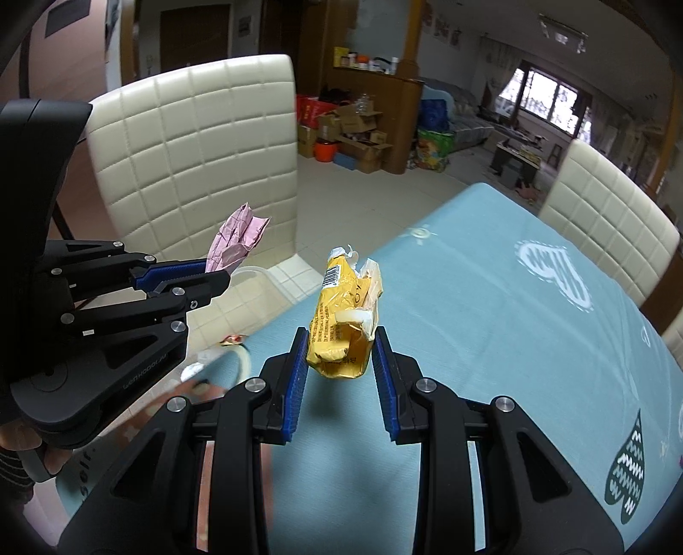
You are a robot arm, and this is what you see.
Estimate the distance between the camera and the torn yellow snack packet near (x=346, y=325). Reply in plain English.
That's 0.111m.
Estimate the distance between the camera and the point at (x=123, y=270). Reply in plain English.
That's 0.110m.
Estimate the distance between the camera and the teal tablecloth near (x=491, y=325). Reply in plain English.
That's 0.223m.
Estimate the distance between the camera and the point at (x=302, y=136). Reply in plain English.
That's 2.115m.
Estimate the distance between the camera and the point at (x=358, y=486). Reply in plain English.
That's 0.127m.
